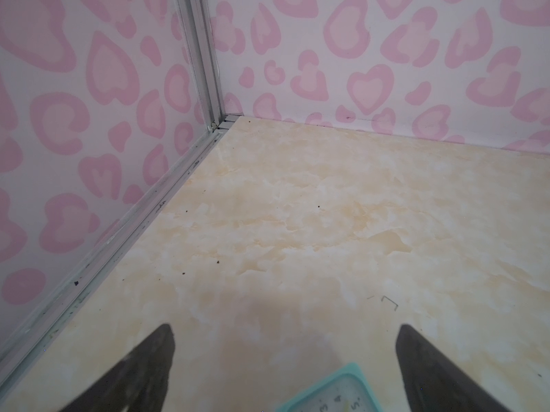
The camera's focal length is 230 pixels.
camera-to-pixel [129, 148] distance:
33.3 centimeters
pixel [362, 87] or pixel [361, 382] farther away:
pixel [362, 87]
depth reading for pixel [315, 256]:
23.3 centimeters
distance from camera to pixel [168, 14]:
35.4 centimeters
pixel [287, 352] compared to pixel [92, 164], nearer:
pixel [287, 352]
